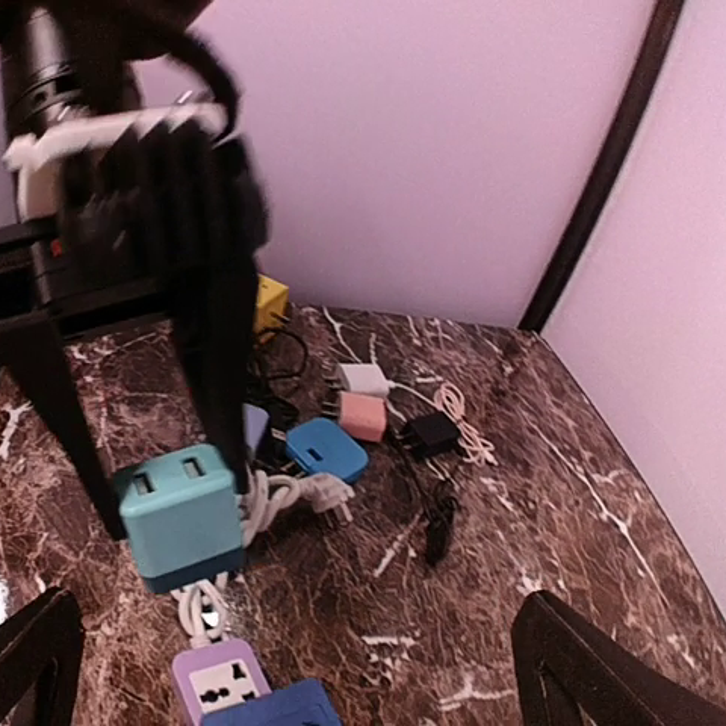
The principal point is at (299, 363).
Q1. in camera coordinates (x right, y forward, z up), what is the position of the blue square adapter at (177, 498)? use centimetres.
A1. (-3.7, 15.3, -4.1)

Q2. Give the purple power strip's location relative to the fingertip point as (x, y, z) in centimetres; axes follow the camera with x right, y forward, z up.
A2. (-4.7, 16.1, -12.4)

